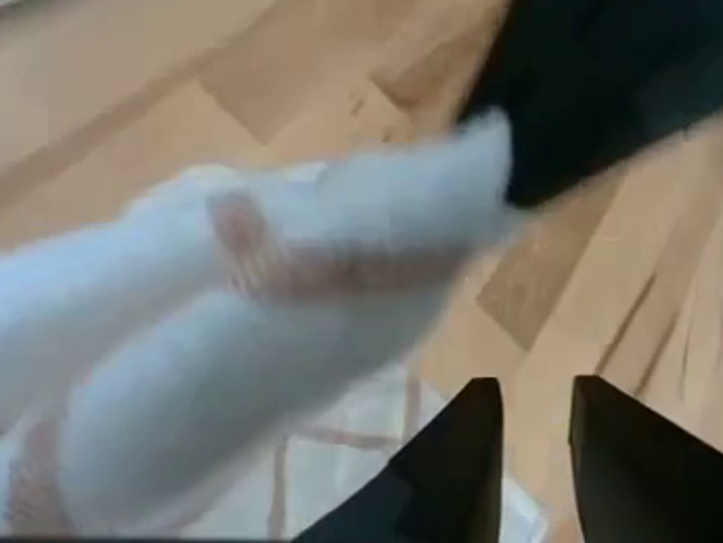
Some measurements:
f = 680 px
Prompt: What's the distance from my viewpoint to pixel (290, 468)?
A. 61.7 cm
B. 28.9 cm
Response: B

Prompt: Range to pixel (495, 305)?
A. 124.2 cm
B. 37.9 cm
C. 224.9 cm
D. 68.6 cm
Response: B

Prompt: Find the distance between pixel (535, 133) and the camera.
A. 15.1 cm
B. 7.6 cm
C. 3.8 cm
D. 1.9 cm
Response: B

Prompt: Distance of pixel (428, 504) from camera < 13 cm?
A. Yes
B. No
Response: A

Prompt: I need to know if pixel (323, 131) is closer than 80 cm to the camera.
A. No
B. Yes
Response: B

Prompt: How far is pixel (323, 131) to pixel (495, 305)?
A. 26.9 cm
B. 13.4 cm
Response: B

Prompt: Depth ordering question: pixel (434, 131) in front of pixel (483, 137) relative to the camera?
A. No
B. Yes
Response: A

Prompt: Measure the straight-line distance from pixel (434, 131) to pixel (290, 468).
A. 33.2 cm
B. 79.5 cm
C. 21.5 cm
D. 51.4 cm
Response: C

